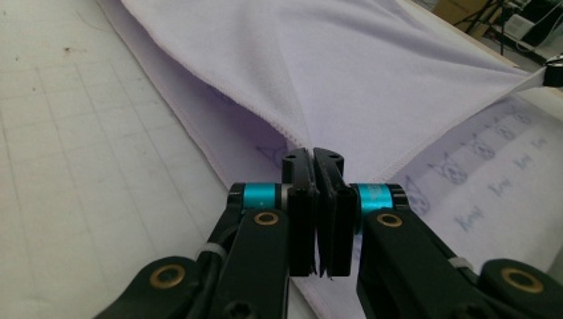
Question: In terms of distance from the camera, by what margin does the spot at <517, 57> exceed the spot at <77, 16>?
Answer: About 232.0 cm.

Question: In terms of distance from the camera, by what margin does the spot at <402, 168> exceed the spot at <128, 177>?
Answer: About 5.7 cm.

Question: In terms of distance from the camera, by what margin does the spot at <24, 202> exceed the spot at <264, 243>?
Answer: About 6.0 cm.

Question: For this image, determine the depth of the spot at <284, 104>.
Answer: Around 17.1 cm.

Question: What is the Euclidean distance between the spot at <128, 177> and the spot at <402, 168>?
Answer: They're about 17.0 cm apart.

